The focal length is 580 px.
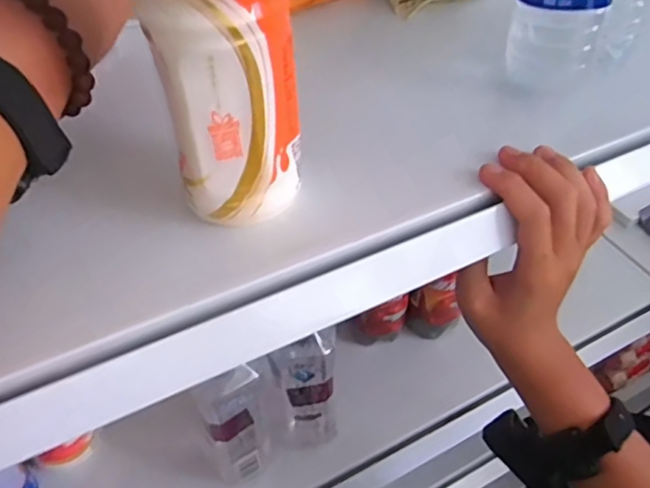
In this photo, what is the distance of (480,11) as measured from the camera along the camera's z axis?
0.552m

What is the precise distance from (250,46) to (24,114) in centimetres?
9.7

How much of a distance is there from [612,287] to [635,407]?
2.947 feet

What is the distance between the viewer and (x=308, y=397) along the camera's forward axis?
0.484 m

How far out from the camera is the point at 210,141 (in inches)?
11.02

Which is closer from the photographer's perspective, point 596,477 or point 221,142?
point 221,142

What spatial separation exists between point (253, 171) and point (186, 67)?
6.0 cm

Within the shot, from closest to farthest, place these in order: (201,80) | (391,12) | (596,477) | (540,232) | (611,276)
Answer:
(201,80), (540,232), (596,477), (391,12), (611,276)

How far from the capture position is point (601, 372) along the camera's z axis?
0.868 m

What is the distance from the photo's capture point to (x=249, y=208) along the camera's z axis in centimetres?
30.9

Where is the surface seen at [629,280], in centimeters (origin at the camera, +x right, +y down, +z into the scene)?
(38.8, 4.6, 71.5)

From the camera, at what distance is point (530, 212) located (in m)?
0.337

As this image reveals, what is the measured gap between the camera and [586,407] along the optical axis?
388 millimetres

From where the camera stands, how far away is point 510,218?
0.342m

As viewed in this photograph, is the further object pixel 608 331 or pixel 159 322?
pixel 608 331

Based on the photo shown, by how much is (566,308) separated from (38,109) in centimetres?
70.7

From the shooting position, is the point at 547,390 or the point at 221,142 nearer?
the point at 221,142

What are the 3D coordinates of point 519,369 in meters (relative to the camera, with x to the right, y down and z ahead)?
(0.138, 0.089, 0.397)

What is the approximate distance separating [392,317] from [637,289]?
0.347m

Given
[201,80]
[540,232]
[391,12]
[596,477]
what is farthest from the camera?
[391,12]

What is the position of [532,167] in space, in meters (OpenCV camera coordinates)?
(0.124, -0.045, 0.344)

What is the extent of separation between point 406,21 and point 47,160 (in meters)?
0.339

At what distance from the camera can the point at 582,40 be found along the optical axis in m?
0.392
